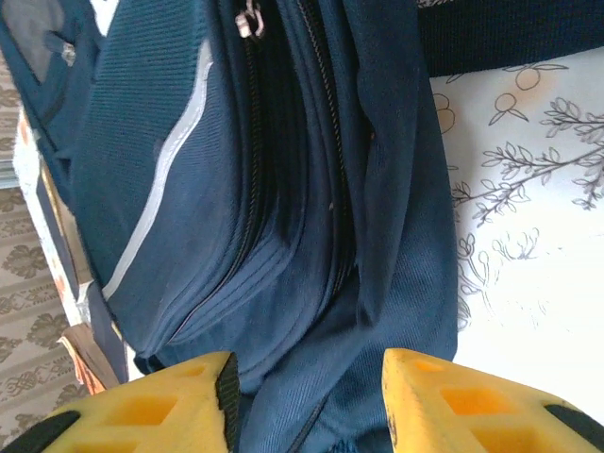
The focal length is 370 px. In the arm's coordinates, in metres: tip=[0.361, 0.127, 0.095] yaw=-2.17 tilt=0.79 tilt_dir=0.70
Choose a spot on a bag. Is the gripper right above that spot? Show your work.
Bag: at (257, 184)
Where the gripper would land: (356, 335)
Gap right in the image: about -0.031 m
Gap up in the image: about 0.043 m
Image right, in the arm's axes = (cos(yaw), sin(yaw)) = (cos(-2.17), sin(-2.17)) = (-0.564, -0.826)
Image up, in the arm's axes = (-sin(yaw), cos(yaw)) = (0.826, -0.564)
Move = gap right * image right + gap up * image up = -0.031 * (-0.564, -0.826) + 0.043 * (0.826, -0.564) = (0.053, 0.001) m
New position = tip + move = (0.361, 0.127) + (0.053, 0.001) = (0.414, 0.128) m
Distance to move = sqrt(0.053^2 + 0.001^2) = 0.053 m
Lined up (within 0.02 m)? 0.053 >= 0.02, so no
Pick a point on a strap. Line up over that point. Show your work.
Strap: at (468, 35)
Where the gripper would land: (356, 335)
Gap right in the image: about 0.002 m
Gap up in the image: about 0.089 m
Image right, in the arm's axes = (cos(yaw), sin(yaw)) = (cos(-2.17), sin(-2.17)) = (-0.564, -0.826)
Image up, in the arm's axes = (-sin(yaw), cos(yaw)) = (0.826, -0.564)
Move = gap right * image right + gap up * image up = 0.002 * (-0.564, -0.826) + 0.089 * (0.826, -0.564) = (0.072, -0.052) m
New position = tip + move = (0.361, 0.127) + (0.072, -0.052) = (0.433, 0.075) m
Distance to move = sqrt(0.072^2 + (-0.052)^2) = 0.089 m
Lined up already (within 0.02 m)? 0.089 >= 0.02, so no
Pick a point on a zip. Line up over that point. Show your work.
Zip: at (250, 24)
Where the gripper would land: (356, 335)
Gap right in the image: about -0.035 m
Gap up in the image: about 0.089 m
Image right, in the arm's axes = (cos(yaw), sin(yaw)) = (cos(-2.17), sin(-2.17)) = (-0.564, -0.826)
Image up, in the arm's axes = (-sin(yaw), cos(yaw)) = (0.826, -0.564)
Move = gap right * image right + gap up * image up = -0.035 * (-0.564, -0.826) + 0.089 * (0.826, -0.564) = (0.093, -0.021) m
New position = tip + move = (0.361, 0.127) + (0.093, -0.021) = (0.454, 0.106) m
Distance to move = sqrt(0.093^2 + (-0.021)^2) = 0.095 m
Lined up already (within 0.02 m)? 0.095 >= 0.02, so no
